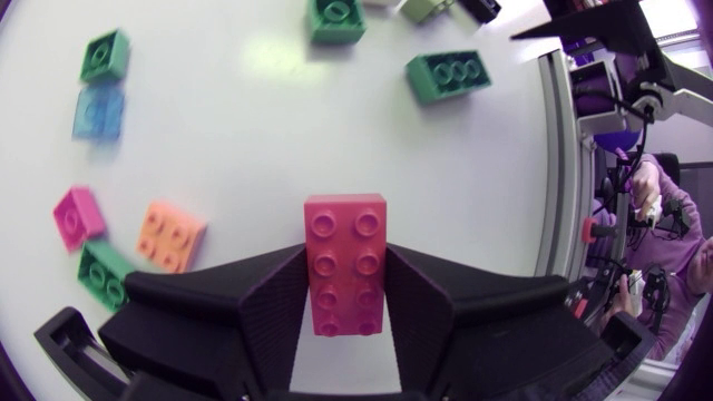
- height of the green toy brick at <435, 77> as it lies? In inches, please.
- approximately 0.9 inches
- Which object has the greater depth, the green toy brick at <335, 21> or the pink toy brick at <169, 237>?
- the green toy brick
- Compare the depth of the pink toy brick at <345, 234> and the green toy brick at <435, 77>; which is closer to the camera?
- the pink toy brick
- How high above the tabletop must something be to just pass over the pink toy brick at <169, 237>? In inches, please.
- approximately 0.9 inches
